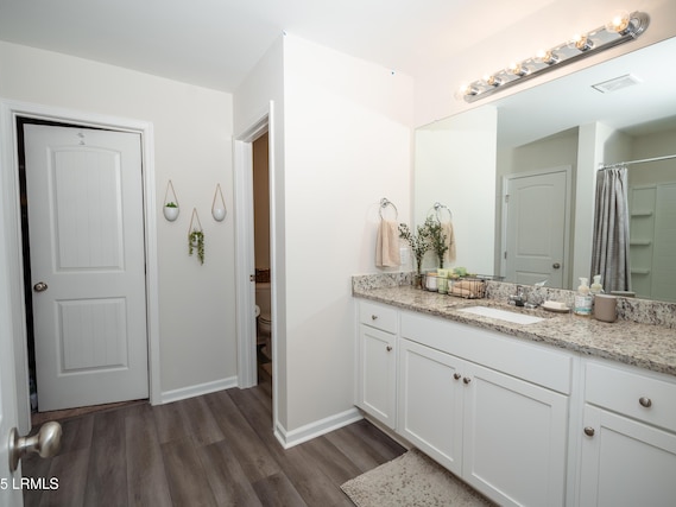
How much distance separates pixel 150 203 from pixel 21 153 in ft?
2.83

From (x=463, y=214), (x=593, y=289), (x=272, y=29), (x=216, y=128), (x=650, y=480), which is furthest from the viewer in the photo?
(x=216, y=128)

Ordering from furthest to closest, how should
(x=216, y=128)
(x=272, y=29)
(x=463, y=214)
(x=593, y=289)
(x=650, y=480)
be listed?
(x=216, y=128) > (x=463, y=214) > (x=272, y=29) > (x=593, y=289) > (x=650, y=480)

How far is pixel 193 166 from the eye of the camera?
2658 mm

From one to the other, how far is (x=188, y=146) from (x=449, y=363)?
2351mm

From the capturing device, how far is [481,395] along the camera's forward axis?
1.50 m

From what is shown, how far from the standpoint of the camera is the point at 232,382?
9.40 ft

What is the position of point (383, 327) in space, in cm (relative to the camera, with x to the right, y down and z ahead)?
(27, 44, 205)

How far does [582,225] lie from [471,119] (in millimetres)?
918

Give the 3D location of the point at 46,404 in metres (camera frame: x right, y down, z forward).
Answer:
(-2.01, 1.04, 2.42)

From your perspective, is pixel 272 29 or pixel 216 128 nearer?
pixel 272 29

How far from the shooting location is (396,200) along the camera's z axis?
8.04 ft

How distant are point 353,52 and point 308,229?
115 cm

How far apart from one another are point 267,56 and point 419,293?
176cm

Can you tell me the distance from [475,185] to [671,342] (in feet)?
4.26

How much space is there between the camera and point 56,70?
2.23 meters

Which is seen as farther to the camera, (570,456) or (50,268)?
(50,268)

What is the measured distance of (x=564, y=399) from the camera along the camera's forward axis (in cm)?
122

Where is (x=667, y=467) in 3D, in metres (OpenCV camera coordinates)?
(0.97, 0.63, 1.00)

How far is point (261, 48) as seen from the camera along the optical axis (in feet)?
6.95

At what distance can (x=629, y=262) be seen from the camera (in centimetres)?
152

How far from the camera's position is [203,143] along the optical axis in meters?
2.69

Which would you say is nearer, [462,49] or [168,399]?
[462,49]
